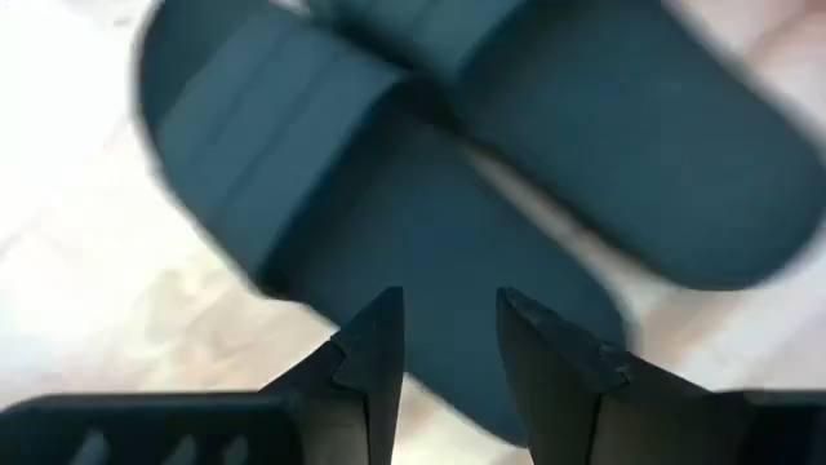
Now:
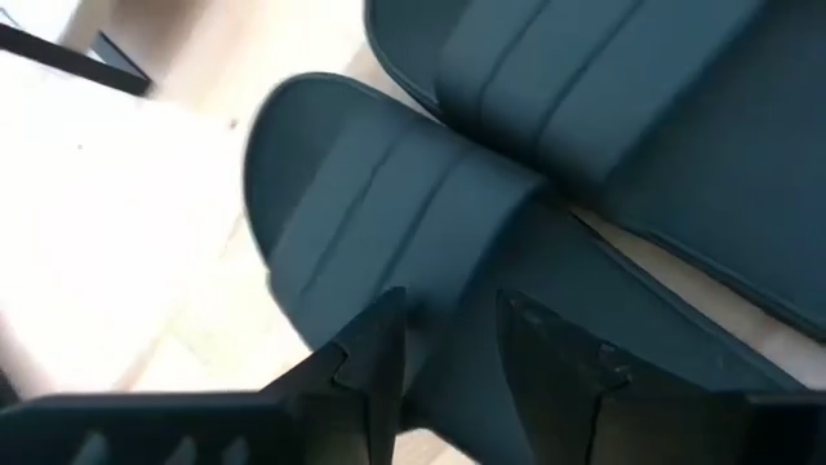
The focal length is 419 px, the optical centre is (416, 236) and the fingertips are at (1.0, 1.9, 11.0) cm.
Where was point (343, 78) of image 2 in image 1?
out of view
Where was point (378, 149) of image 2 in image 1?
[266, 48]
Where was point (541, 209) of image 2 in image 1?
[409, 115]
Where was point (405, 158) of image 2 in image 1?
[292, 53]
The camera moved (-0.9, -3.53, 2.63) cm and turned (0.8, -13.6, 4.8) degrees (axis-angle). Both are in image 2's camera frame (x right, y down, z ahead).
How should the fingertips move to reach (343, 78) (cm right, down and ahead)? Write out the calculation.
Same point in image 1: out of view, so can't triangulate
Depth: about 15.2 cm
Right of the camera = (x - centre x) * depth / focal length = (343 - 416) * 15.2 / 419 = -2.6 cm
Down from the camera = (y - centre y) * depth / focal length = (78 - 236) * 15.2 / 419 = -5.7 cm
From the fingertips = (right, down, depth) - fingertips = (-2.6, -5.7, 15.2) - (1.0, 1.9, 11.0) = (-3.6, -7.6, 4.2) cm
Between the fingers? no
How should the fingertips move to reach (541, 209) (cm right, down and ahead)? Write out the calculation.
Same point in image 1: (409, 115)
Lens distortion: small
Corrected for the turn = (409, 115) rotated by (-0.8, 13.6, -4.8) degrees = (499, 116)
Parallax in y = 116 - 209 = -93 px
Pixels from centre = 116 - 236 = -120 px
Depth = (focal length * move down - pixels from centre * move ahead) / parallax = (419 * (-3.53) - (-120) * 2.63) / (-93) = (-1479.07 - (-315.6)) / (-93) = -1163.47 / (-93) = 12.5 cm
Right of the camera = (x - centre x) * depth / focal length = (541 - 416) * 12.5 / 419 = 3.7 cm
Down from the camera = (y - centre y) * depth / focal length = (209 - 236) * 12.5 / 419 = -0.8 cm
From the fingertips = (right, down, depth) - fingertips = (3.7, -0.8, 12.5) - (1.0, 1.9, 11.0) = (2.7, -2.7, 1.5) cm
Between the fingers? no
